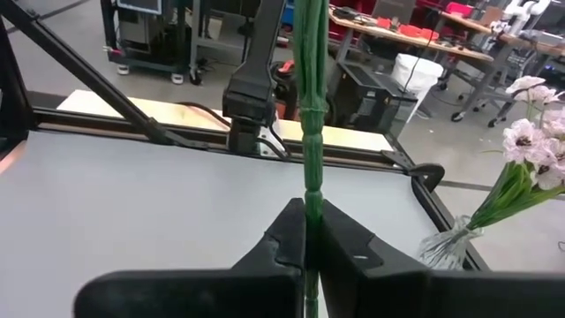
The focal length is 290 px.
| the point at (48, 40) depth from viewpoint (metres) | 0.4 |
| the point at (110, 57) depth from viewpoint (metres) | 2.4 |
| the point at (100, 171) depth from viewpoint (metres) | 0.4 |
| the point at (212, 36) depth from viewpoint (metres) | 2.8 |
